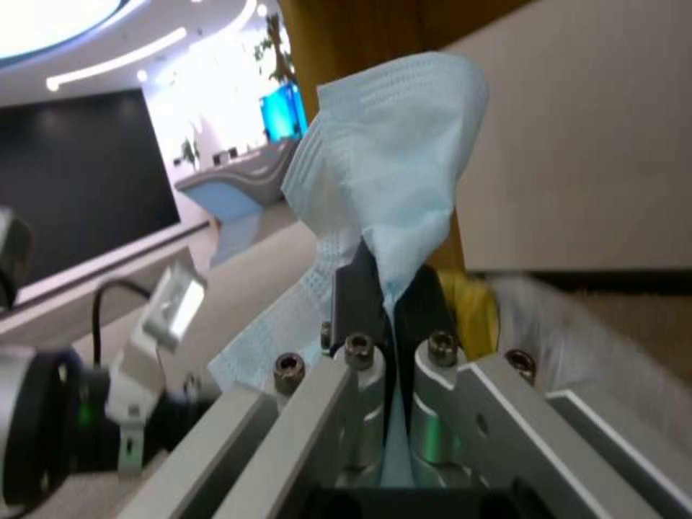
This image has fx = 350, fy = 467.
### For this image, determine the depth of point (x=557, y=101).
86.9 cm.

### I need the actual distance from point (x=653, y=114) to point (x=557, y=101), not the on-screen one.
19.0 cm.

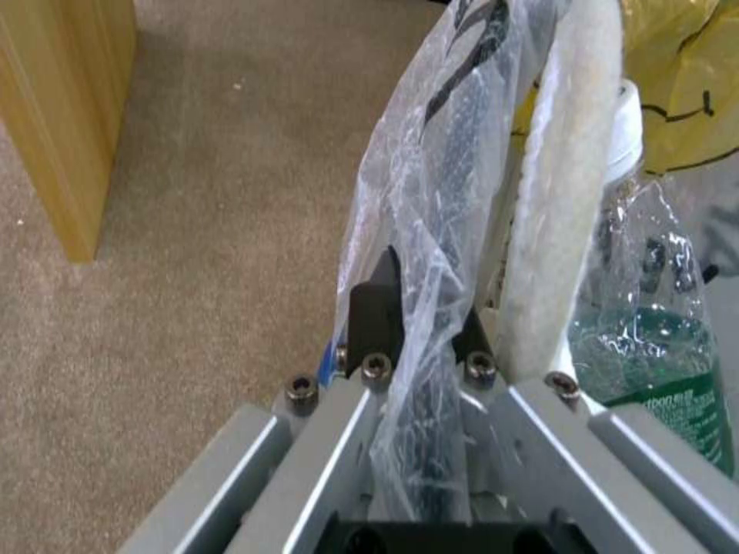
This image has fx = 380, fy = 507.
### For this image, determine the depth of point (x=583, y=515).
7.1 cm.

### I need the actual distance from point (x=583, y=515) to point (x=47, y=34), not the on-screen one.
48.1 cm.

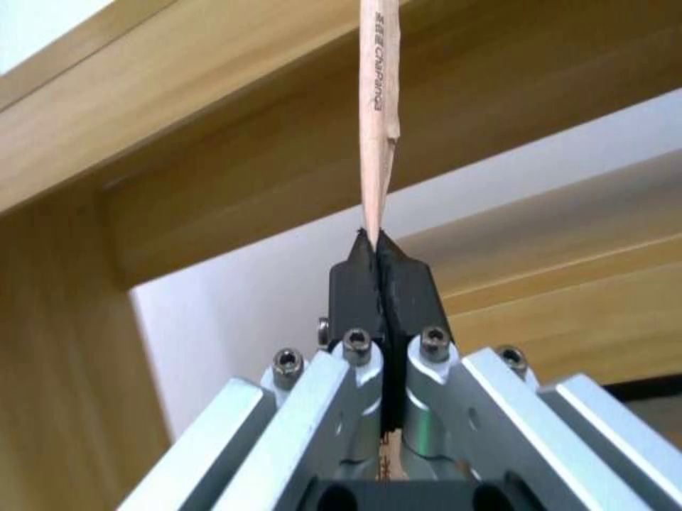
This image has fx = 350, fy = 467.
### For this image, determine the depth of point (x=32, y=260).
61.8 cm.

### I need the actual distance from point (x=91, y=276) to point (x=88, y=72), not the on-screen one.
51.7 cm.

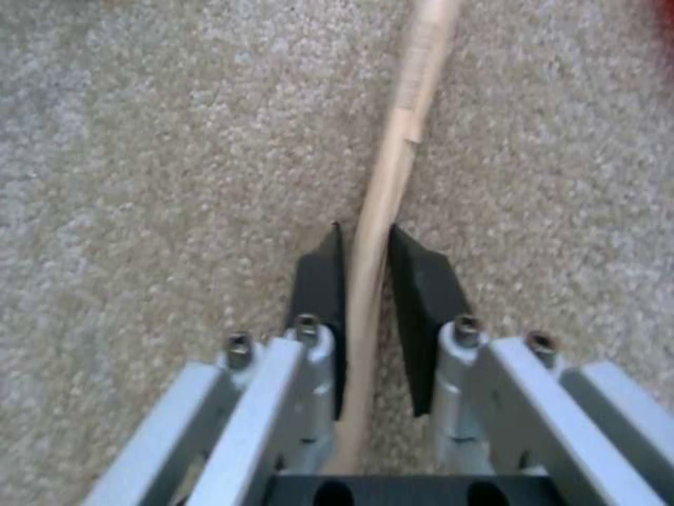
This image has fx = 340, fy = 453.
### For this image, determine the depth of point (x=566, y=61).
14.4 cm.

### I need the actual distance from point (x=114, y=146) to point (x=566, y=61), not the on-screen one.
19.0 cm.

